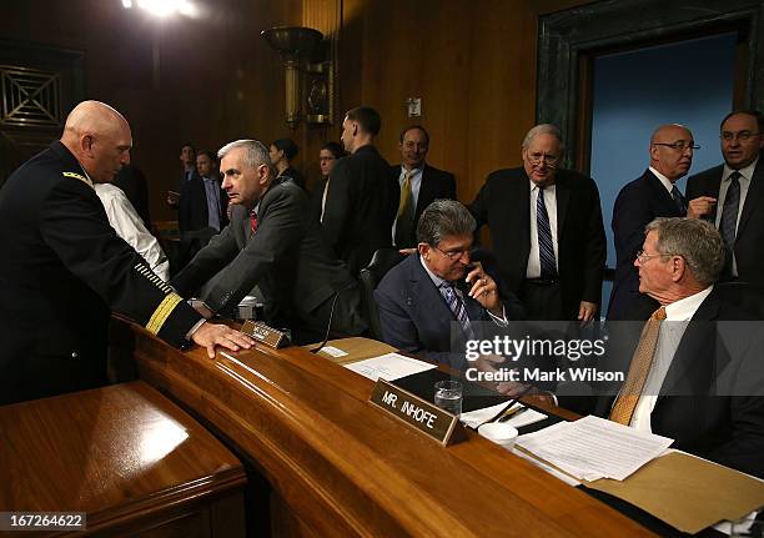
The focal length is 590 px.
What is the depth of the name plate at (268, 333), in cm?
167.2
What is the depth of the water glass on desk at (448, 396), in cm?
132.2
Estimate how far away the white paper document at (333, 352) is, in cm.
181.2
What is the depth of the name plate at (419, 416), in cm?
109.9
